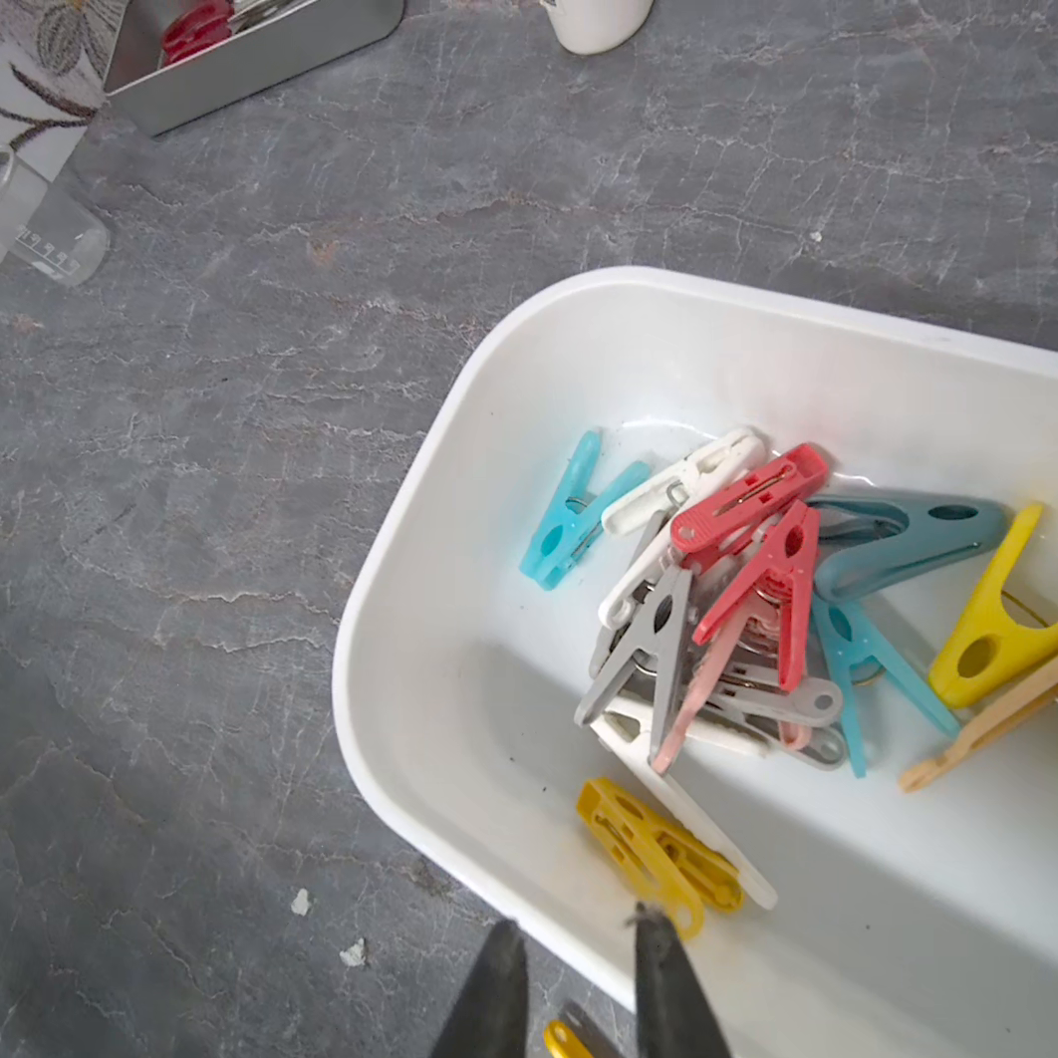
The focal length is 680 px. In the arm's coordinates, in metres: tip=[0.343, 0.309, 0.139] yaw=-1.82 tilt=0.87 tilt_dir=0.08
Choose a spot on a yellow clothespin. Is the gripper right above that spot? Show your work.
Yellow clothespin: pixel (657, 851)
Spot straight below the gripper: (706, 900)
Offset right in the image ≈ -0.012 m
Offset up in the image ≈ 0.012 m
Image right, in the arm's axes = (cos(yaw), sin(yaw)) = (cos(-1.82), sin(-1.82)) = (-0.247, -0.969)
Image up, in the arm's axes = (-sin(yaw), cos(yaw)) = (0.969, -0.247)
Move = offset right × image right + offset up × image up = -0.012 × (-0.247, -0.969) + 0.012 × (0.969, -0.247) = (0.015, 0.009) m
New position = tip + move = (0.343, 0.309) + (0.015, 0.009) = (0.358, 0.318) m
Length of the move = √(0.015² + 0.009²) = 0.017 m
Lined up (within 0.02 m)? 0.017 < 0.02, so yes
